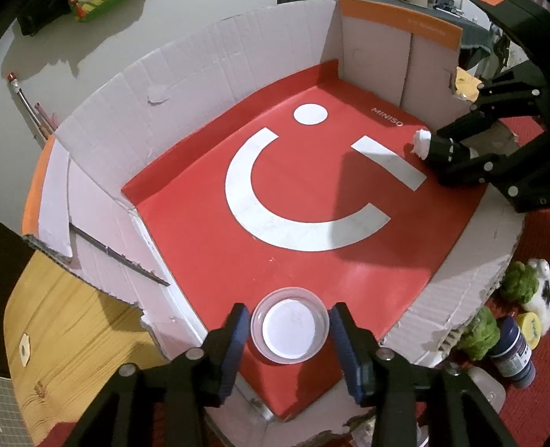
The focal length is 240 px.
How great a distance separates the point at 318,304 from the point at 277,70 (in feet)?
0.66

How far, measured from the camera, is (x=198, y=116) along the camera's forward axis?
17.7 centimetres

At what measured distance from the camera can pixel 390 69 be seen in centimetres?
18.0

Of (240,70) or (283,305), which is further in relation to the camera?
(240,70)

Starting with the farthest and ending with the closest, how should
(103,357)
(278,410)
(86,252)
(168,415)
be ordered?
(103,357), (278,410), (86,252), (168,415)

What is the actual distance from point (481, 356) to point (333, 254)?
4.51 inches

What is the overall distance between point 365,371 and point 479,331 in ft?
0.27

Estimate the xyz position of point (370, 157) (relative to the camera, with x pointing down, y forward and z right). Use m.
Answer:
(-0.053, 0.173, 0.074)

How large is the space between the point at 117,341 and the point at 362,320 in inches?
7.00

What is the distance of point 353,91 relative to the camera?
22.1cm

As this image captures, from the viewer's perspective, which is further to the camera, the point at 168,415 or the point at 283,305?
the point at 283,305

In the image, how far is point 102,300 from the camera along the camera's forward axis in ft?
0.52

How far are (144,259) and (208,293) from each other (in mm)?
49

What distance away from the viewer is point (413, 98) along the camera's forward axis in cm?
18.1

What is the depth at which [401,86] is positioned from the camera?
184mm

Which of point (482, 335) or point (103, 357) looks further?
point (103, 357)

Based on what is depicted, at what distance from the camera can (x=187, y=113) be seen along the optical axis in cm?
16.9

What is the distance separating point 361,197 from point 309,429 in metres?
0.14

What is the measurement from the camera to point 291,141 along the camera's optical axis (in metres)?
0.19

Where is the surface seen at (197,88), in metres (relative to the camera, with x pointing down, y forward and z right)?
(-0.108, 0.161, -0.062)

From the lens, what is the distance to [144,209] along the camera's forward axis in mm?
183

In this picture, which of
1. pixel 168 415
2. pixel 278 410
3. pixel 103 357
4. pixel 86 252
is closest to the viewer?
pixel 168 415

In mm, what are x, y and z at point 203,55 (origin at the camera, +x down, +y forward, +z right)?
(-130, 144, -56)
